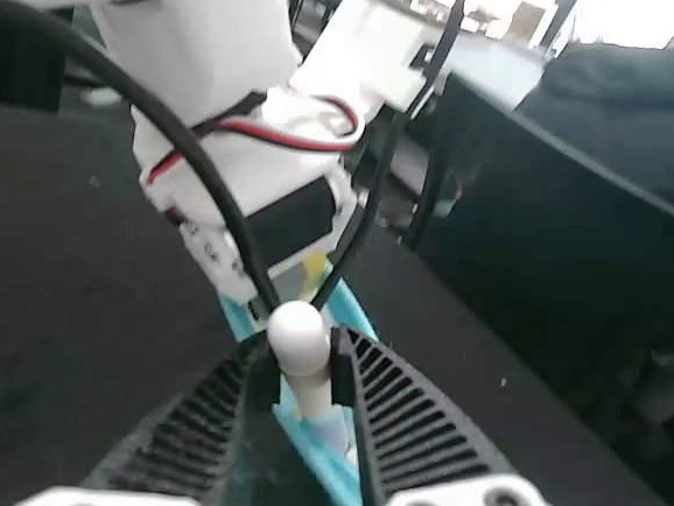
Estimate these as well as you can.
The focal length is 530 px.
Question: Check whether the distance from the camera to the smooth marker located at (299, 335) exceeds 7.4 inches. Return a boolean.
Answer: False

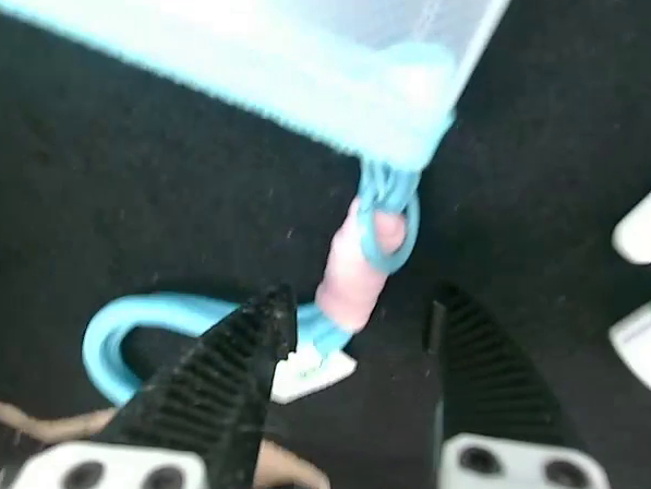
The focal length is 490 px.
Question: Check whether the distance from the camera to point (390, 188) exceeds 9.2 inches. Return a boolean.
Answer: False

